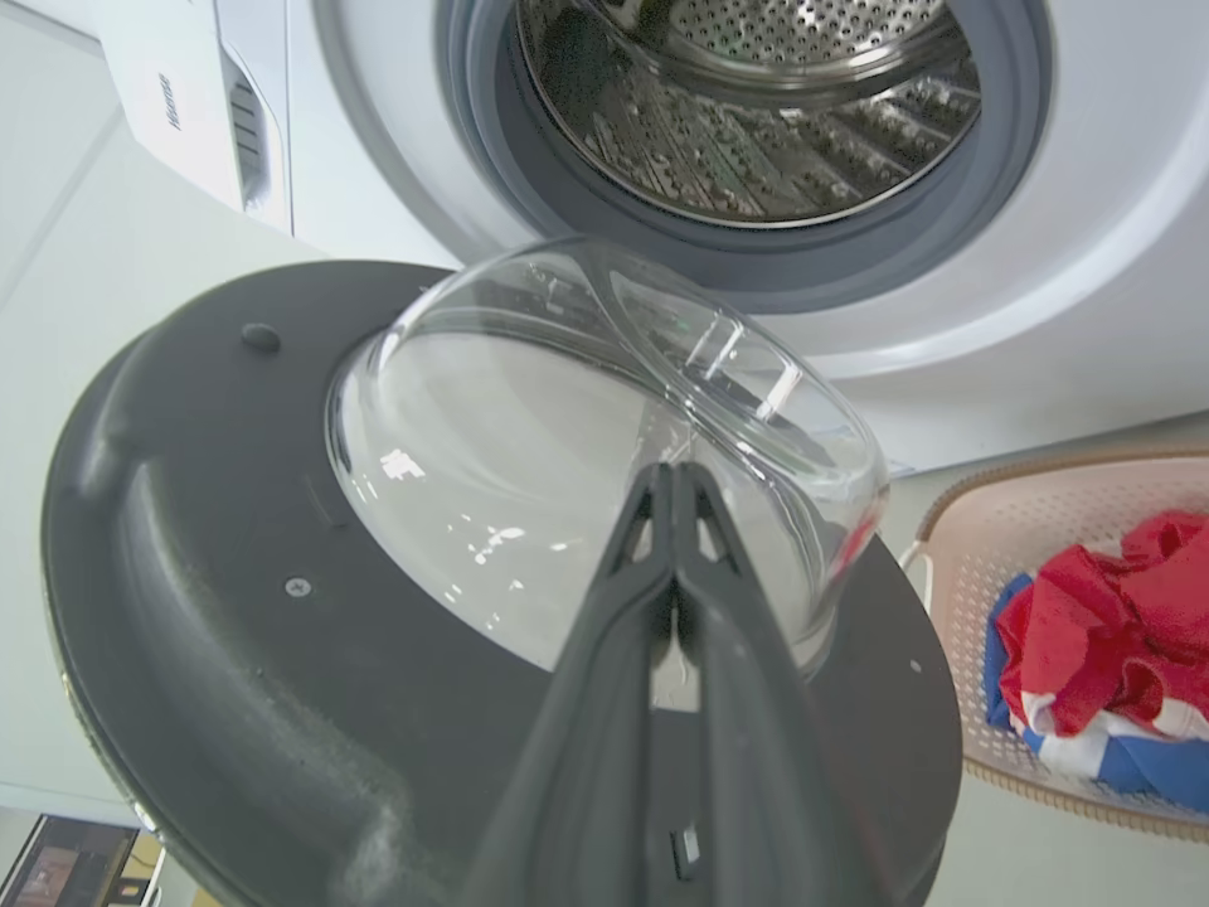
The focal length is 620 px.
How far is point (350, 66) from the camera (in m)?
0.358
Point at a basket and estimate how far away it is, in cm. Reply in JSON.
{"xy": [1029, 508], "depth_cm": 53.6}
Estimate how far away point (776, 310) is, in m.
0.504
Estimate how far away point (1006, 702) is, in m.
0.487
